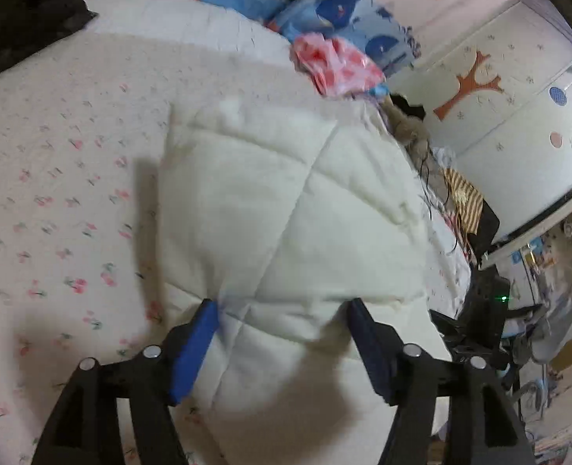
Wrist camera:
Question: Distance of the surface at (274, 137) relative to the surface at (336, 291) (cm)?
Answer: 10 centimetres

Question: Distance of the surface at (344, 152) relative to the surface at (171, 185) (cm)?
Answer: 11 centimetres

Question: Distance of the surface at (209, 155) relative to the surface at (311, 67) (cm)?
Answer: 72 centimetres

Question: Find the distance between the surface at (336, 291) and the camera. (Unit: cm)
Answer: 12 centimetres

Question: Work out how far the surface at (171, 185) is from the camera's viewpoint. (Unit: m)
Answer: 0.14 metres

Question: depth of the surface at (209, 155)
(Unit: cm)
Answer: 14 centimetres

